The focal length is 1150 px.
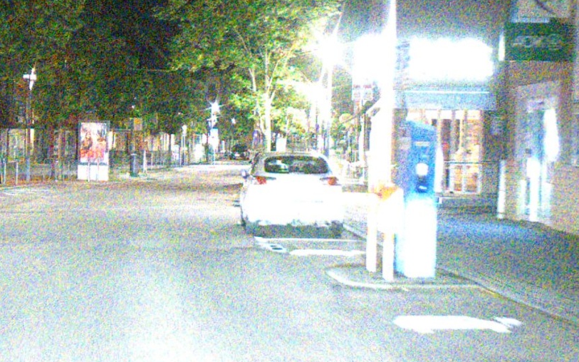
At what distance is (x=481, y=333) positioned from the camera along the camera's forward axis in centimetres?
990

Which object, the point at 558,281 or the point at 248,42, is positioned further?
the point at 248,42

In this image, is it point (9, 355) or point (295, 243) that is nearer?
point (9, 355)

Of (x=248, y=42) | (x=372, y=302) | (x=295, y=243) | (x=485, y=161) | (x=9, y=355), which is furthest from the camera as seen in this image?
(x=248, y=42)

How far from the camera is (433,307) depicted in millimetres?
11504

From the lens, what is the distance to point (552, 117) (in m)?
23.6

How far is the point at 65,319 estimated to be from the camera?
1036 centimetres

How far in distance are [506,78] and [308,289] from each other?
47.8 feet

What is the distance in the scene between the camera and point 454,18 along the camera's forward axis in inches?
1262

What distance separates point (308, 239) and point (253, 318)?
9.00 m

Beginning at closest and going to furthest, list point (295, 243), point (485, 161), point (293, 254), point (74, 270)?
point (74, 270)
point (293, 254)
point (295, 243)
point (485, 161)

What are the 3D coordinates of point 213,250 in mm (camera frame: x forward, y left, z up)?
(17479, 1156, -1004)

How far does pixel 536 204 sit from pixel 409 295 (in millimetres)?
12831

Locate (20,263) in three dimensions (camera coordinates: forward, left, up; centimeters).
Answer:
(1516, 360, -106)

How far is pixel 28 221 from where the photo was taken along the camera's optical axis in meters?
23.5

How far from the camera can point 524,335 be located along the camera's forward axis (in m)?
9.89

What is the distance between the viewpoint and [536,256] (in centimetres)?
1651

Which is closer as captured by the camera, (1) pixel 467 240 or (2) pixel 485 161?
(1) pixel 467 240

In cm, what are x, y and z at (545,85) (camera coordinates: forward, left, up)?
(2369, -506, 183)

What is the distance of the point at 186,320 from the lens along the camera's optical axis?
10.3m

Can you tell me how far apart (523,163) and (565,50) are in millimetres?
4036

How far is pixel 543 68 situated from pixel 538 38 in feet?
7.12

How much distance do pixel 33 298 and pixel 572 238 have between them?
1063cm
